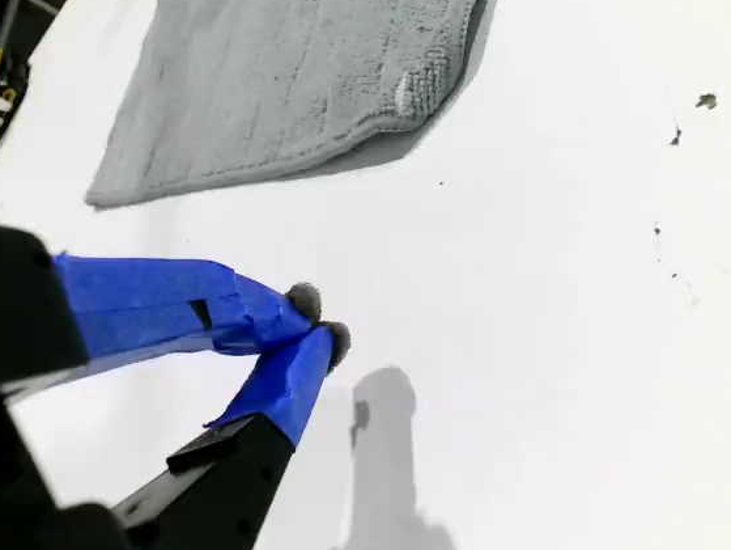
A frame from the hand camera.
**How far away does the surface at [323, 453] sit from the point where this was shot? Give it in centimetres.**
About 16.8 cm.

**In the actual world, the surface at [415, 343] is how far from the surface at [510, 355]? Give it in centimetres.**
About 2.9 cm.

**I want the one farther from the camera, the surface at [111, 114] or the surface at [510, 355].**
The surface at [111, 114].

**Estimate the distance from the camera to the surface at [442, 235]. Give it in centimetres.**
About 16.2 cm.

